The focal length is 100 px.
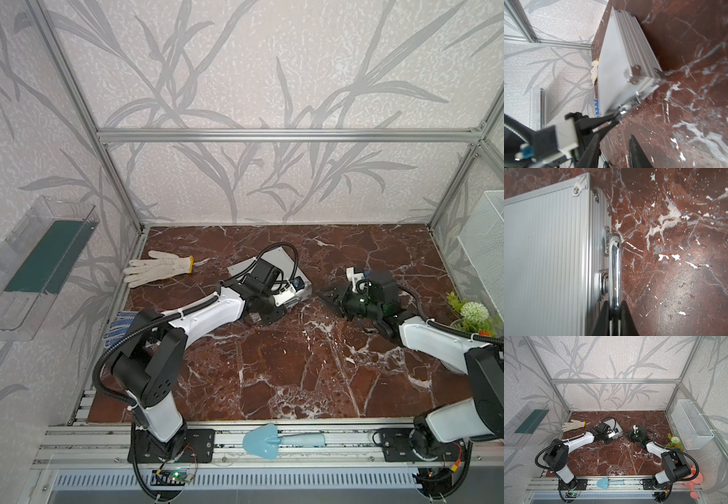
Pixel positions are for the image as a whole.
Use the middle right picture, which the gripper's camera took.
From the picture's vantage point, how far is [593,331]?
6.1 centimetres

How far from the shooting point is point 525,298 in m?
0.098

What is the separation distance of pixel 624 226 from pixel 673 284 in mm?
123

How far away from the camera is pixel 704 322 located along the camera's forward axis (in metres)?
0.149

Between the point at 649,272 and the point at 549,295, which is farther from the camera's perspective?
the point at 649,272

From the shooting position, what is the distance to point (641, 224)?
0.174m

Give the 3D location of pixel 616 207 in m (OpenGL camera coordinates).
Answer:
(0.001, 0.080, -0.183)

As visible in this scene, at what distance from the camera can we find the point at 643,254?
6.66 inches

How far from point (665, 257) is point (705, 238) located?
0.226ft

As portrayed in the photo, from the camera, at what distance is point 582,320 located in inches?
3.05

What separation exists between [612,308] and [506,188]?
34.7 centimetres

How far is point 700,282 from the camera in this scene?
15.4cm

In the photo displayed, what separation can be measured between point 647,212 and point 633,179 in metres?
0.067

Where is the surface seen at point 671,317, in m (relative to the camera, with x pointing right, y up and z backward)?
(0.090, -0.097, -0.155)

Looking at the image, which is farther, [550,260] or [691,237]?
[691,237]

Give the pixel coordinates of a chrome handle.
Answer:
[615, 270]

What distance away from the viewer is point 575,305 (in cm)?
8.0
